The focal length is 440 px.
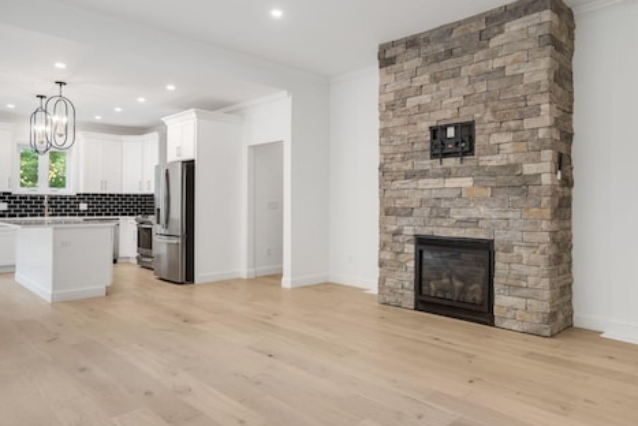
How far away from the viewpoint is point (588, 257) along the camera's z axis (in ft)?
12.6

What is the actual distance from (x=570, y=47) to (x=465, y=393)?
3249 millimetres

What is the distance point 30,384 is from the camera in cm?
293

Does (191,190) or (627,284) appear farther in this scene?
(191,190)

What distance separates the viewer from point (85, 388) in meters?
2.84

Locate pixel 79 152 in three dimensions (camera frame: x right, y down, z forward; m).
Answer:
(-4.53, -1.17, 8.80)

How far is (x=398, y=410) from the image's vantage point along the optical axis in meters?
2.42

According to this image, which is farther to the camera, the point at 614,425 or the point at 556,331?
the point at 556,331

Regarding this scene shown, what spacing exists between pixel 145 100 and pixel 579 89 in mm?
5903

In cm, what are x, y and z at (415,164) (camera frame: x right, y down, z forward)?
(106, -53, 468)

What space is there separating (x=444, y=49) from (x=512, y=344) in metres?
2.91

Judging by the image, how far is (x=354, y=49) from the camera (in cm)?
518

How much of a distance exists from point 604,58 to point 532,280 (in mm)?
2104

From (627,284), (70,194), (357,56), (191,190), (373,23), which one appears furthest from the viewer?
(70,194)

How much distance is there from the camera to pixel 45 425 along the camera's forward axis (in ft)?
7.82

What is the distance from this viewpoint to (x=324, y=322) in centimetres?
424

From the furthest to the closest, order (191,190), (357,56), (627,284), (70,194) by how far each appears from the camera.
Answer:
(70,194)
(191,190)
(357,56)
(627,284)

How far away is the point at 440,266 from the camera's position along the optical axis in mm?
4472

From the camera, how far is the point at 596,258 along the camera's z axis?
149 inches

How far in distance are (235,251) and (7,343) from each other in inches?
133

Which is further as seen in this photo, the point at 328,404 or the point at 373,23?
the point at 373,23

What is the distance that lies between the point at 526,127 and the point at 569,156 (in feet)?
1.80

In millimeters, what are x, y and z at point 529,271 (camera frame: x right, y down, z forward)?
(1853, 510, 3726)
